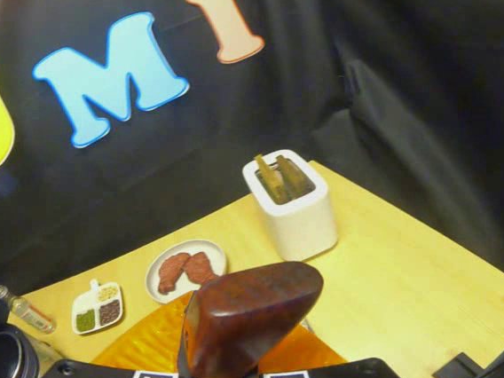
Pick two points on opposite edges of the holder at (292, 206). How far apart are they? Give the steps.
Physical span ≈ 12.9 cm
Opposite edges: (262, 217), (327, 188)
Apparent span = √((327 - 262)² + (217 - 188)²) = 71 px
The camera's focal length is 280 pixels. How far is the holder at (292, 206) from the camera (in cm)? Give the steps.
Depth = focal length × physical span / apparent span = 280 × 12.9 / 71 = 50.9 cm
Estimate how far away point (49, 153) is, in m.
0.67
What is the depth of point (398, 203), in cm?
81.8
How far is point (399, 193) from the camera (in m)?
0.81
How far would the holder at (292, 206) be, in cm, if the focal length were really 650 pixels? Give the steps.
Depth = focal length × physical span / apparent span = 650 × 12.9 / 71 = 118.1 cm
